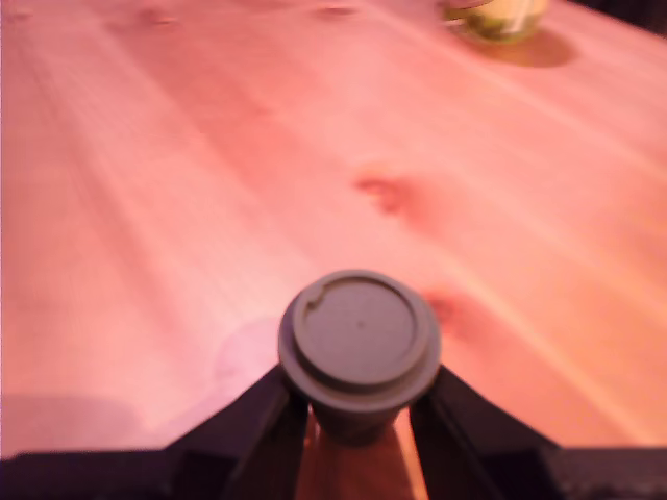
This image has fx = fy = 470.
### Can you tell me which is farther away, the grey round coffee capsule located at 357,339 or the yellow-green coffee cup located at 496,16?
The yellow-green coffee cup.

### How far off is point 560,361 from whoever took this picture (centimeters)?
15.8 centimetres.

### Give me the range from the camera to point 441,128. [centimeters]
25.7 centimetres.

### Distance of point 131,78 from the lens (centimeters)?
27.6 centimetres.

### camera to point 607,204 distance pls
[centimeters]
21.9 centimetres.

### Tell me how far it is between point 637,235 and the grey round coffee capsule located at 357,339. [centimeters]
16.7 centimetres.

